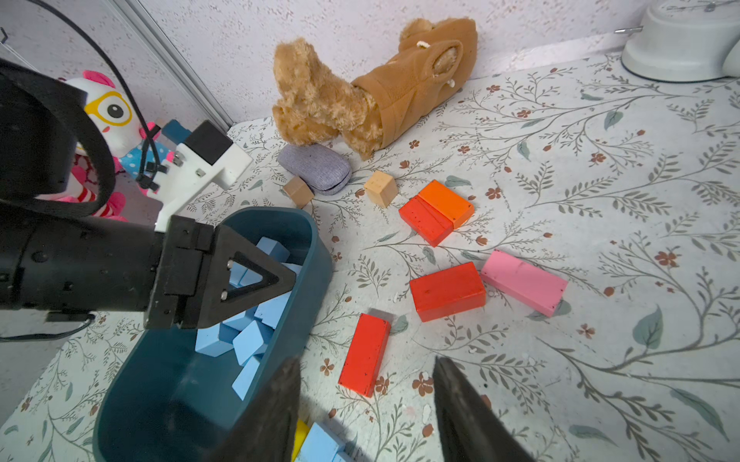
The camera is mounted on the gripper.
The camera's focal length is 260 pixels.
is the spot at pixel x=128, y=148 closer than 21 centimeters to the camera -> No.
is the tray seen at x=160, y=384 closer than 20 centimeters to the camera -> No.
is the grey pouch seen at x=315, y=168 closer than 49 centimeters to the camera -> Yes.
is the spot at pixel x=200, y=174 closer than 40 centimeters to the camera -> Yes.
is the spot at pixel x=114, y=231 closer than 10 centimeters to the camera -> No.
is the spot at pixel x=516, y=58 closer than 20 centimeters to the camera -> No.
